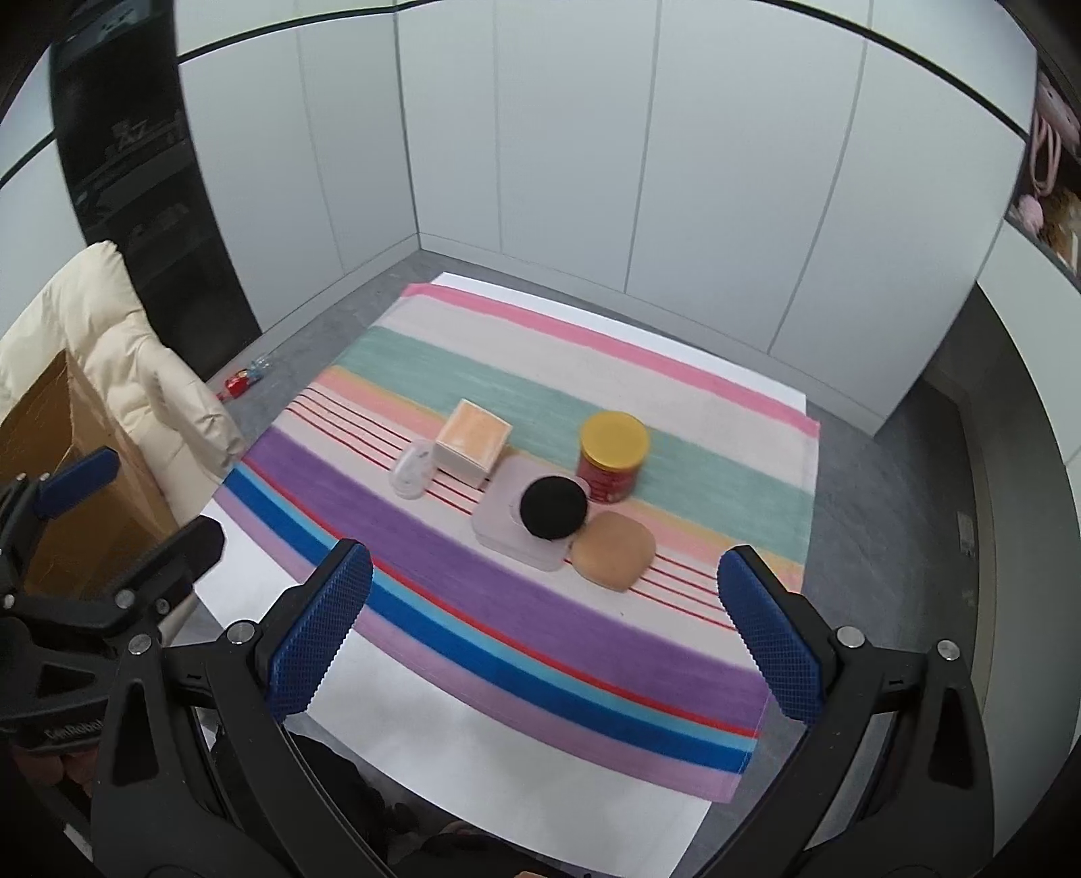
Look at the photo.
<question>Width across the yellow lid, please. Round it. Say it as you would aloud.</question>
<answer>Six centimetres.</answer>
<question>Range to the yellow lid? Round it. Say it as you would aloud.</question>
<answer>Thirty-three centimetres.</answer>
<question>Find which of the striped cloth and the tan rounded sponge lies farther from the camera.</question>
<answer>The tan rounded sponge.</answer>
